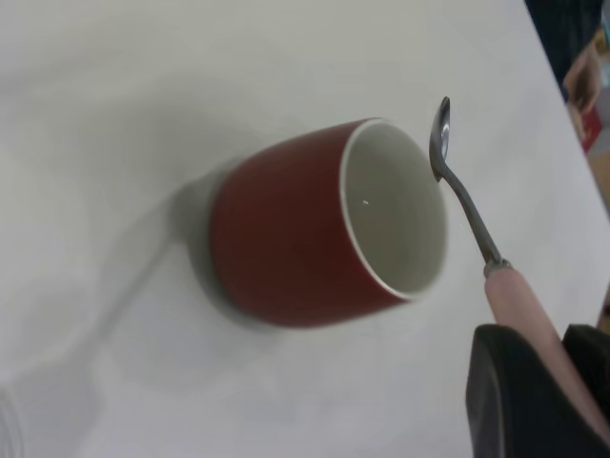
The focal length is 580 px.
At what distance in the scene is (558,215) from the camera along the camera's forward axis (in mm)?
646

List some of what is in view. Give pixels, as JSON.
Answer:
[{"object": "spoon", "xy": [459, 186]}]

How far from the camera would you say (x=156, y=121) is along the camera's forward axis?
28.2 centimetres

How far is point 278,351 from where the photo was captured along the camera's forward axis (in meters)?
0.308

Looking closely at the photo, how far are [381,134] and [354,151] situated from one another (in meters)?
0.014

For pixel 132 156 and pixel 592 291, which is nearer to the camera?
pixel 132 156

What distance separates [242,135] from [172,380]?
137mm

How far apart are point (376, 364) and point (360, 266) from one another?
0.508 ft

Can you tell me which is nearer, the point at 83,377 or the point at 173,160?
the point at 83,377

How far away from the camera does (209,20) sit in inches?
12.63

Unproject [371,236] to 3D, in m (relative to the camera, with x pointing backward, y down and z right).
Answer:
(-0.282, 0.000, 0.029)

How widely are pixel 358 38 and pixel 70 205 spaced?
0.864ft

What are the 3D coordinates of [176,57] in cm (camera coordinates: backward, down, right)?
(-29.9, -9.1, -6.9)

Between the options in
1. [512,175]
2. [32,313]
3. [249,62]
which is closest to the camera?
[32,313]

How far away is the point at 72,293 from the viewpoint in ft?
0.773

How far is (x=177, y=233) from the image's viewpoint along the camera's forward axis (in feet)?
0.909

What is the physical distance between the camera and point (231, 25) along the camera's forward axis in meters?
0.333

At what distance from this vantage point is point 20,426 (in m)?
0.212
